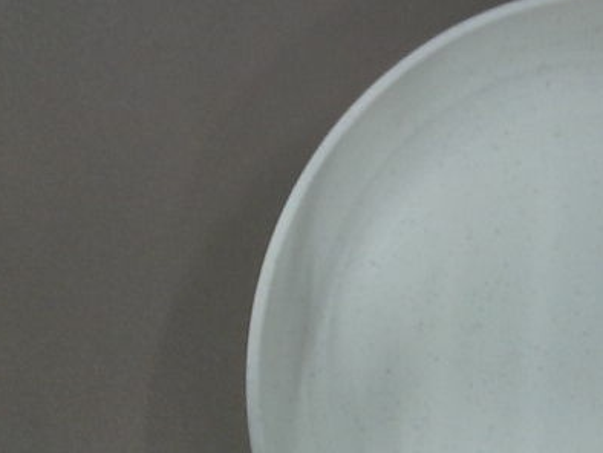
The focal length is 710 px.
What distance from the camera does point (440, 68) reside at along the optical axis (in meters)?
0.178

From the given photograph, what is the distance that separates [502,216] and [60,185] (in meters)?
0.122

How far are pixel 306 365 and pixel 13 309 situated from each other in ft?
0.264

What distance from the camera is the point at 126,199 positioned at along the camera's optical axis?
0.199 meters

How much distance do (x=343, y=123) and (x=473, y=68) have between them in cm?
3.9

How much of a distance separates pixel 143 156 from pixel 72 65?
0.106 feet

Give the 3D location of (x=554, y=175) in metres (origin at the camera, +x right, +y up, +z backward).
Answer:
(0.071, 0.014, -0.196)

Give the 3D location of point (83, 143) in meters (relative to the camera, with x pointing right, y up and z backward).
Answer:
(-0.060, 0.023, -0.201)

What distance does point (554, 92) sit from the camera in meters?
0.195

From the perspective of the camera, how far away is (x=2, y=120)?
20.1cm

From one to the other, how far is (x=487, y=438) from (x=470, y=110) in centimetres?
8.9

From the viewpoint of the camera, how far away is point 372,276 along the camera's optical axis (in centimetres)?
19.2

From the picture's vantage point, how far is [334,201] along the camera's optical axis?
18.0 cm

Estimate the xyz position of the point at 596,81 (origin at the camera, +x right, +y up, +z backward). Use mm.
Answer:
(82, 41, -195)

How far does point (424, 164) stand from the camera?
19.2cm

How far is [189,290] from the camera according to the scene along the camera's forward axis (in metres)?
0.196

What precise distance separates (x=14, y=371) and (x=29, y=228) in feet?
0.125

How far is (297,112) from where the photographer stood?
0.201 meters
